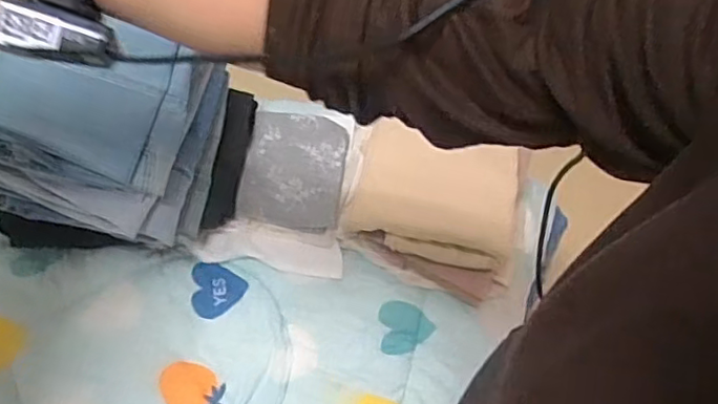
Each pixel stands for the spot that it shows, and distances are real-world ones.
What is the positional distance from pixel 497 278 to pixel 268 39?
69.0 centimetres

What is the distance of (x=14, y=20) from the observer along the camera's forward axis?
1.135 ft

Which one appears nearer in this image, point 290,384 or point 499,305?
point 290,384

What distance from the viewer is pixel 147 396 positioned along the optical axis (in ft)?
2.782

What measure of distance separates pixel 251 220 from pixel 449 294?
1.032 ft

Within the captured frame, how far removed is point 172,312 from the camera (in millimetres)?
899

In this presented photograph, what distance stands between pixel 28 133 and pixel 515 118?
0.608 metres

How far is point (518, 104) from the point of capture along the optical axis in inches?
11.13

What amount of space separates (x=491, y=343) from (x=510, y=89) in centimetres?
69.3

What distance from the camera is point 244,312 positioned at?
91.1 centimetres

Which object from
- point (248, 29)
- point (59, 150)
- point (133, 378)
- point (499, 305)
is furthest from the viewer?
point (499, 305)

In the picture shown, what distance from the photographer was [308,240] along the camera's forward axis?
938 millimetres

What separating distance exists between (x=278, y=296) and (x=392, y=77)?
0.660m

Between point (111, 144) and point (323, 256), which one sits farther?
point (323, 256)

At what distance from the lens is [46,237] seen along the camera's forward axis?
93.3 cm

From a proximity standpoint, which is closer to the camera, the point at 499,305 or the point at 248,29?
the point at 248,29

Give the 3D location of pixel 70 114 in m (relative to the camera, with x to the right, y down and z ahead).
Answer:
(-0.345, -0.104, 0.717)

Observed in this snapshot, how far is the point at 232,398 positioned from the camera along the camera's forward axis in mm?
855

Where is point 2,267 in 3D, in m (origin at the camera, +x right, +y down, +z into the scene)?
(-0.533, 0.098, 0.896)

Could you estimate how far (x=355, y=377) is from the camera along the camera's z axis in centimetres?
87.2

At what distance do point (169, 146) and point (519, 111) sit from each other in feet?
1.919

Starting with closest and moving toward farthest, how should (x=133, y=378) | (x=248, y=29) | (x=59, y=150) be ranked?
(x=248, y=29), (x=59, y=150), (x=133, y=378)

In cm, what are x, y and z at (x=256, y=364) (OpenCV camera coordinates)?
(-14.4, 22.6, 87.4)
